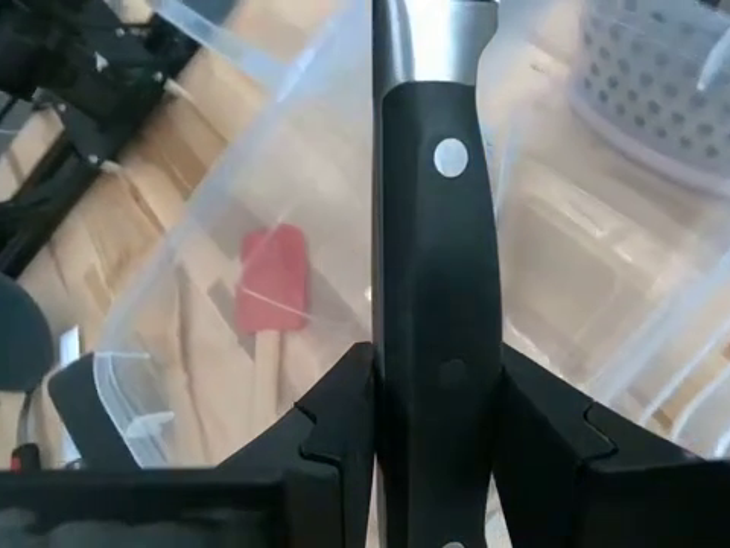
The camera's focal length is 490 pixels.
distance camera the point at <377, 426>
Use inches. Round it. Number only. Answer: 3
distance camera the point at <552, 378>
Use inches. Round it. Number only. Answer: 3
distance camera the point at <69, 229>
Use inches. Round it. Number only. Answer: 21
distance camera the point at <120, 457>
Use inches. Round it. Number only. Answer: 16
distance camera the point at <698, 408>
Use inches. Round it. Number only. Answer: 10
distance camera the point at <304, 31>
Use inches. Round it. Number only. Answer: 18
